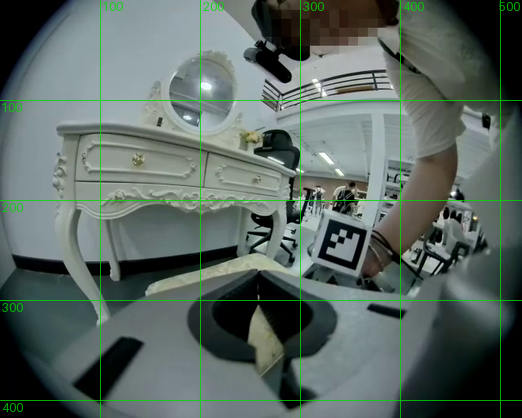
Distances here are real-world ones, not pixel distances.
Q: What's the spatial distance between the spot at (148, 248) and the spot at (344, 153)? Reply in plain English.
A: 5.43 m
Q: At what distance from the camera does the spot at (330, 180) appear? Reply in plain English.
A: The camera is 5.18 m from the spot at (330, 180).
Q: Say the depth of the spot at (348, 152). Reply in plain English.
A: The camera is 3.55 m from the spot at (348, 152).
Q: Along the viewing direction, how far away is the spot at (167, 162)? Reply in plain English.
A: Looks like 0.29 m.
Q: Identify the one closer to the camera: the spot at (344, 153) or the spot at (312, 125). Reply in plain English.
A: Going with the spot at (312, 125).
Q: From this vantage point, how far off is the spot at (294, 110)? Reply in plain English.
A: Roughly 2.58 m from the viewpoint.
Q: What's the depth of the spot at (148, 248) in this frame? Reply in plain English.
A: Around 0.60 m.
